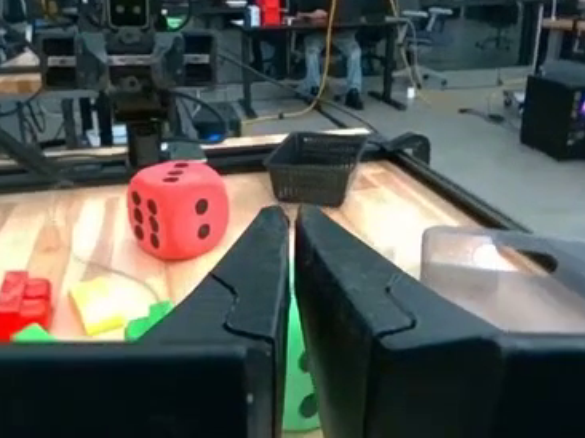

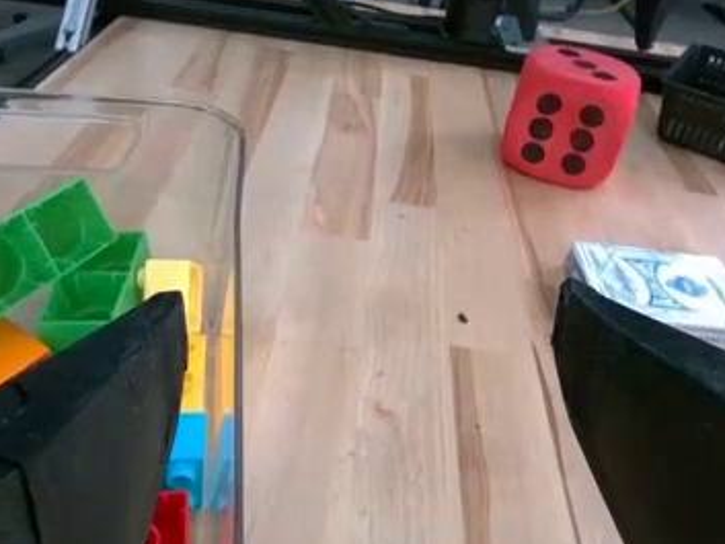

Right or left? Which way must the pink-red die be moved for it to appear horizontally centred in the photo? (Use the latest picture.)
left
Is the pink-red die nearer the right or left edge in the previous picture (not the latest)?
left
